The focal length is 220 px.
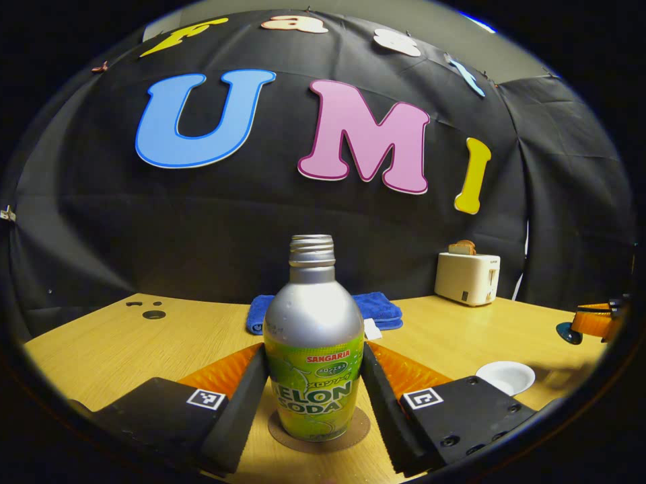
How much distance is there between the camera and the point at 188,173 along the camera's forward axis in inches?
14.75

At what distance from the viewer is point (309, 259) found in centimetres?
11.1

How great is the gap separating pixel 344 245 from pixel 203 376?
17.94 inches

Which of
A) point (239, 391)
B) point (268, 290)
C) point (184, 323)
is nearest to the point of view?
point (239, 391)

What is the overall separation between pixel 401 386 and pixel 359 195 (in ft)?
1.54

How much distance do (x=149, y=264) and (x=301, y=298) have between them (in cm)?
49.9

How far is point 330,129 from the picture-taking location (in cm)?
43.4

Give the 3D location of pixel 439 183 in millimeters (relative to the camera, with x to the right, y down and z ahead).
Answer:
(350, -200, 556)

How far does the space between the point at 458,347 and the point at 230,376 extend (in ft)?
1.31

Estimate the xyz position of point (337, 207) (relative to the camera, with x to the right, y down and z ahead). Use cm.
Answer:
(3.4, -9.1, 48.8)

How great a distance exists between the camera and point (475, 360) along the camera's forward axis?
0.24 m

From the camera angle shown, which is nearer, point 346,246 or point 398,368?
point 398,368

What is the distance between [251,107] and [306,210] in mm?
306

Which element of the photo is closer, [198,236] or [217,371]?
[217,371]

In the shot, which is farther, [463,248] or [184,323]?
[463,248]

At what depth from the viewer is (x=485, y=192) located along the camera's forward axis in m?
0.62

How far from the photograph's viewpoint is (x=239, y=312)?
17.54 inches

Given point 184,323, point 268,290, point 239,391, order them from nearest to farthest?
point 239,391, point 184,323, point 268,290

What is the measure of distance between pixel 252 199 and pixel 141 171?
0.29m

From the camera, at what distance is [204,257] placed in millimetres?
431

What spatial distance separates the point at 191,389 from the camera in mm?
60

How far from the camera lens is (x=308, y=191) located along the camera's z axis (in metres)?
0.46

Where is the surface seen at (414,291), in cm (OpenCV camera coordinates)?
(28.8, 17.4, 61.8)
